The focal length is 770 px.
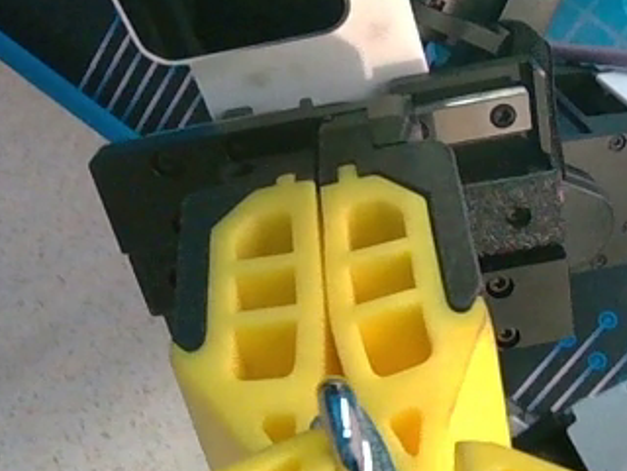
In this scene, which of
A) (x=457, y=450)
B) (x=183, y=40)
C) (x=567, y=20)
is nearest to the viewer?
(x=457, y=450)

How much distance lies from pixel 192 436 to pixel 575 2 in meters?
0.465

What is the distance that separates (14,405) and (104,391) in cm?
5.6

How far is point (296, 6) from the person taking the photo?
144 mm

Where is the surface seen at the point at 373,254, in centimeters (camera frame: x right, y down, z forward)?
(1.0, 0.3, 13.1)

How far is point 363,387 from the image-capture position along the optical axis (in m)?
0.115

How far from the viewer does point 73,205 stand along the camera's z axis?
619 mm

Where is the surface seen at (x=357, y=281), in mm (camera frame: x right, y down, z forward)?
(8, 8, 130)

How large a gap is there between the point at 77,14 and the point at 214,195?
27.65 inches

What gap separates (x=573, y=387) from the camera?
28.47 inches

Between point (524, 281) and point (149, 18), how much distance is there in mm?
101

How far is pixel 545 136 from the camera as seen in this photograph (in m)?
0.172

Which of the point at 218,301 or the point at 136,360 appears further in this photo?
the point at 136,360

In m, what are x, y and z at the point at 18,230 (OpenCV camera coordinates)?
(-0.204, -0.004, 0.555)

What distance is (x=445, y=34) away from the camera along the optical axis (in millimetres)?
221

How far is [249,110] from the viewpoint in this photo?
18.0 centimetres

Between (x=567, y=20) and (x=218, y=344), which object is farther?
(x=567, y=20)

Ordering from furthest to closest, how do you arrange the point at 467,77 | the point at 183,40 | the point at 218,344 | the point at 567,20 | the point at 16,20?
1. the point at 16,20
2. the point at 567,20
3. the point at 467,77
4. the point at 183,40
5. the point at 218,344

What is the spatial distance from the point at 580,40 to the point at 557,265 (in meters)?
0.527

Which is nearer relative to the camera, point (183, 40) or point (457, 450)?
point (457, 450)

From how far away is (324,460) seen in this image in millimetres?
85

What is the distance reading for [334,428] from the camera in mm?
85

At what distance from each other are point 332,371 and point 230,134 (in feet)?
0.208
